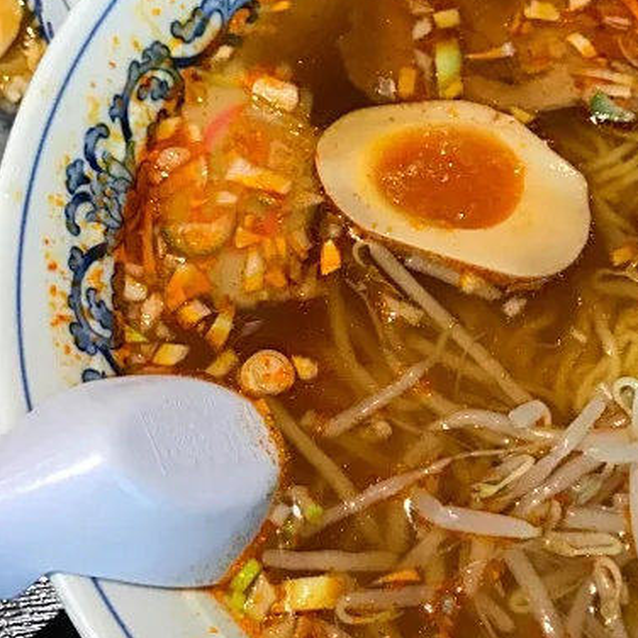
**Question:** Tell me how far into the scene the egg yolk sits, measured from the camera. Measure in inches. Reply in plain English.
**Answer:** Depth: 13.3 inches.

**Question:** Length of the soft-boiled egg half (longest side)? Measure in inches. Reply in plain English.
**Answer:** Maybe 2.3 inches.

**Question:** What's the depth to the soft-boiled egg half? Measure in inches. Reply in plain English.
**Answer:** About 13.2 inches from the camera.

